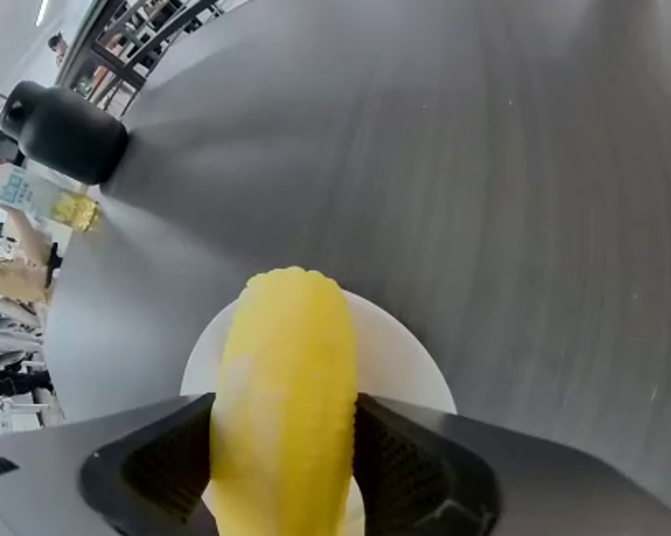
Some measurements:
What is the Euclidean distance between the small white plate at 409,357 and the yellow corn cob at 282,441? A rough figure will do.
6 centimetres

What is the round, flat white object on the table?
A white plate

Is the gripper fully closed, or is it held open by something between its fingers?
It is held partly open, closed around an object.

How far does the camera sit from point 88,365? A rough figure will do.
20 centimetres

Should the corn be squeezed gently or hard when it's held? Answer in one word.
Gently

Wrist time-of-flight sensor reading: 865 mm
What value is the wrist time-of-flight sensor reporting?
865 mm

